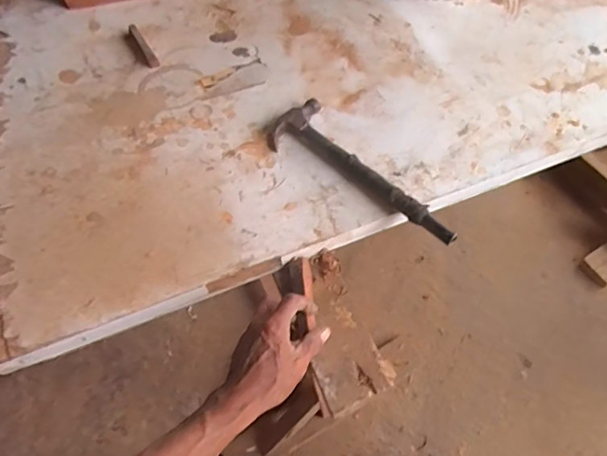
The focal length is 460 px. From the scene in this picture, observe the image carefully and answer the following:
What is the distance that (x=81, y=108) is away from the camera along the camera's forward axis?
792 millimetres

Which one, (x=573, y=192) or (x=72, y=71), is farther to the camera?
(x=573, y=192)

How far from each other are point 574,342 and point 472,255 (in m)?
0.415

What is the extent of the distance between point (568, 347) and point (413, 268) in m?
0.543

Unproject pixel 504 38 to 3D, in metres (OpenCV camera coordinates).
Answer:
(0.402, -0.379, 0.862)

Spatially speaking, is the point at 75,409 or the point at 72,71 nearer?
the point at 72,71

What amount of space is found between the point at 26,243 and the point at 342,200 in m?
0.423

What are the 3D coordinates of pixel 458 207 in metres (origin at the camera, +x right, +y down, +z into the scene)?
(0.558, -0.073, 1.606)

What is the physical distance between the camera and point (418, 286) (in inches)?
59.90

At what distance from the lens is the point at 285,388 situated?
528 mm

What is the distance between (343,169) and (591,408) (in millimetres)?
1152

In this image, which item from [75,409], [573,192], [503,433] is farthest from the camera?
[573,192]

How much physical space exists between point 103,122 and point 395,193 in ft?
1.555

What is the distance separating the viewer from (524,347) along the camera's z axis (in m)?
1.404

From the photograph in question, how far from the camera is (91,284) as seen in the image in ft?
2.063

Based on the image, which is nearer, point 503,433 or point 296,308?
point 296,308

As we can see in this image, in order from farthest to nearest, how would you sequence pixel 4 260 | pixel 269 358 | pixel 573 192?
pixel 573 192, pixel 4 260, pixel 269 358

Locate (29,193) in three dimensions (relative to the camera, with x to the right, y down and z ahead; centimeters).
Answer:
(-38.2, -5.2, 71.6)

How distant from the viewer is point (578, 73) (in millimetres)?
795

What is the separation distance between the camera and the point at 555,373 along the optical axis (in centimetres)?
134.8

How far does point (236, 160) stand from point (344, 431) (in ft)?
2.952

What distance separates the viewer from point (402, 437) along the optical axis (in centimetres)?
129.9

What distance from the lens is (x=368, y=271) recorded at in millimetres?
1518
